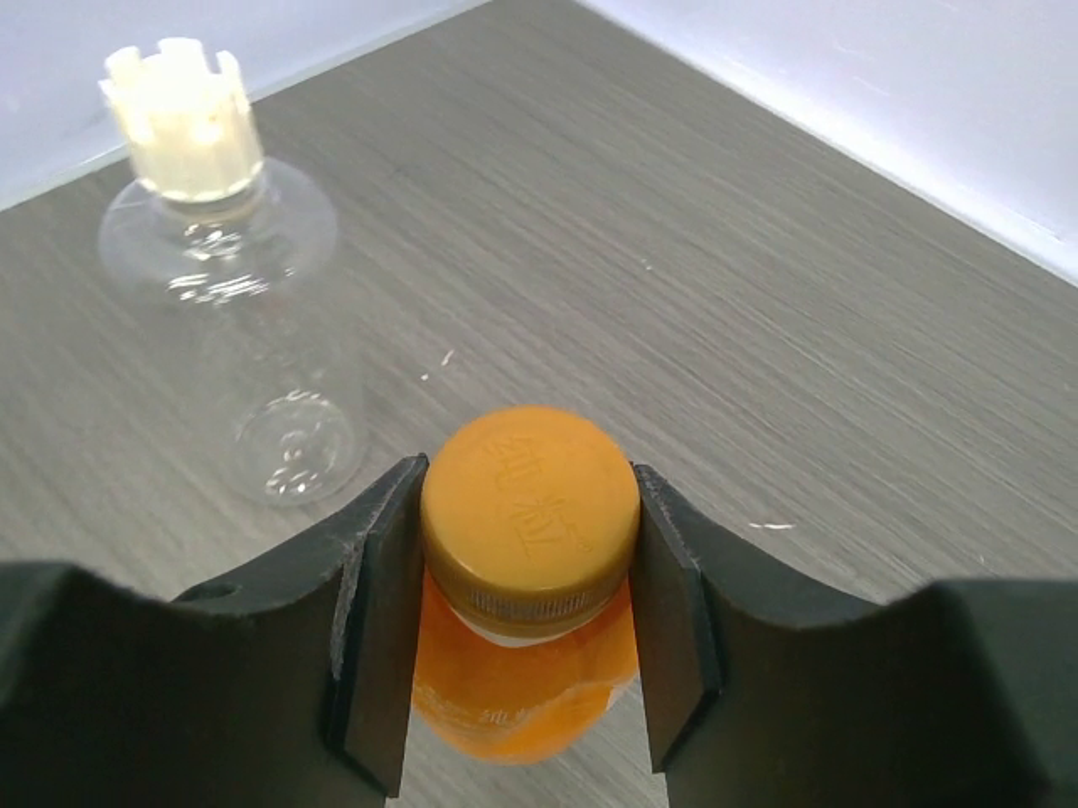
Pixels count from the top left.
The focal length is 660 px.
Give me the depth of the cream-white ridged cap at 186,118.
15.8 cm
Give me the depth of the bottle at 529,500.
11.2 cm
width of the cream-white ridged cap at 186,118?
3.1 cm
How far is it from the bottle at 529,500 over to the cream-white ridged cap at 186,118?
12.8 cm
